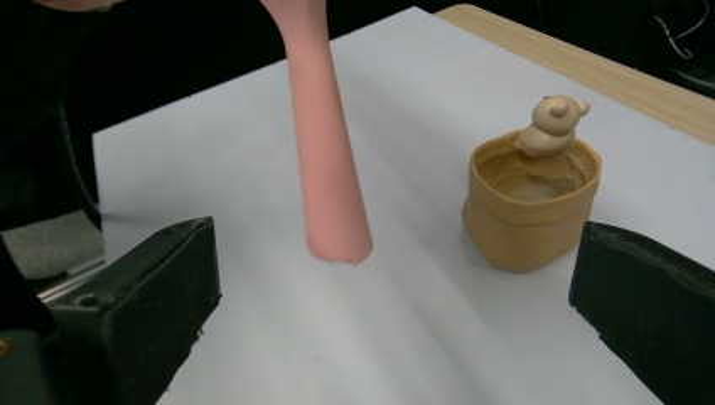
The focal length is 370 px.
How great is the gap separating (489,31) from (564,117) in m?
0.349

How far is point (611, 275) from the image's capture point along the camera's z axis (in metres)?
0.077

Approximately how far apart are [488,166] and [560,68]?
260 millimetres

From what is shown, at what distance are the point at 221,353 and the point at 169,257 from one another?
221 mm

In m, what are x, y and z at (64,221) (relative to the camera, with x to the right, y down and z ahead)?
(-1.077, 0.072, 1.340)

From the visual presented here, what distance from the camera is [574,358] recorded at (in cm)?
22.1

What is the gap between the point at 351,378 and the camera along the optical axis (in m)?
0.235

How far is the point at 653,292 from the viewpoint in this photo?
0.068 metres

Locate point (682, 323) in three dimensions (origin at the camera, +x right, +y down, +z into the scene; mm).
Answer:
(57, 21, 64)

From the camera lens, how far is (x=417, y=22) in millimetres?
545

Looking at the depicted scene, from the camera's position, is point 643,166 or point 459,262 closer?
point 459,262

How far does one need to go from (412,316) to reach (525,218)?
10.0 cm

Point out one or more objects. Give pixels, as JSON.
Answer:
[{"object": "pink handle", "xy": [326, 161]}]

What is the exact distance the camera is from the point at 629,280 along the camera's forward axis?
2.88 inches

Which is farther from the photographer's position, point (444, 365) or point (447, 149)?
point (447, 149)

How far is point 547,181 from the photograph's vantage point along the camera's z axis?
27.1 cm

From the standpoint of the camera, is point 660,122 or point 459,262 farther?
point 660,122

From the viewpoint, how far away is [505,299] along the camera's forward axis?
0.252 m
